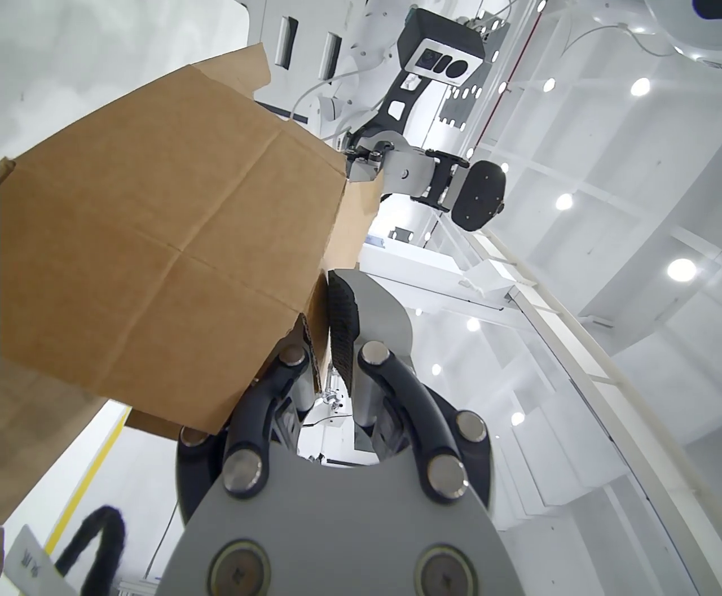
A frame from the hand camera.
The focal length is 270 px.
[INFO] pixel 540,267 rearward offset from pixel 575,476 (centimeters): 184
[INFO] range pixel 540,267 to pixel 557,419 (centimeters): 289
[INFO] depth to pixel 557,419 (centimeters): 364
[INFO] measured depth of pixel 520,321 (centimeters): 465
